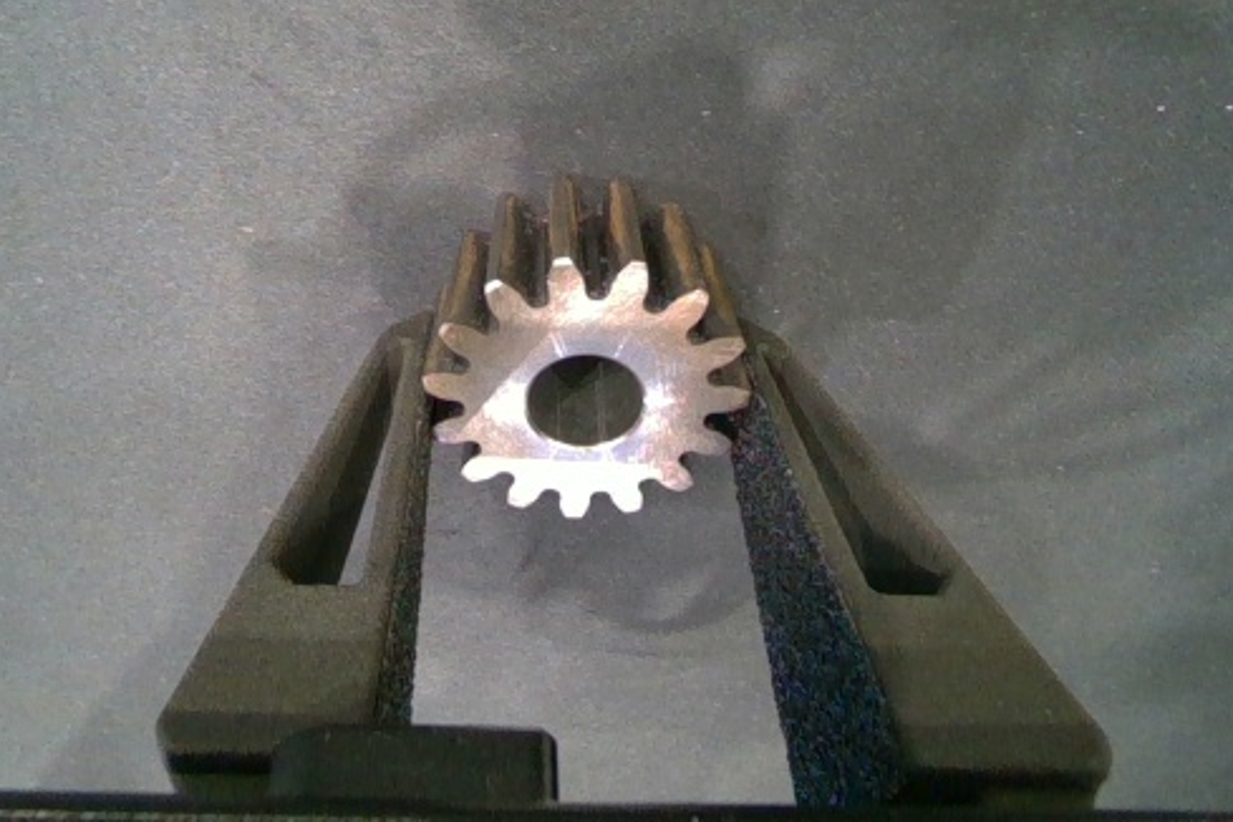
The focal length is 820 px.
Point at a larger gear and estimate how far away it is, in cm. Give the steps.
Position in the image: (616, 407)
Endpoints: (531, 213), (630, 509)
Apparent span = √((630 - 531)² + (509 - 213)²) = 312 px
Real span ≈ 4.5 cm
Depth = focal length · real span / apparent span = 820 · 4.5 / 312 = 11.8 cm
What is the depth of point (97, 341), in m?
0.13
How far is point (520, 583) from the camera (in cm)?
16.3
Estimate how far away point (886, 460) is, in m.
0.14
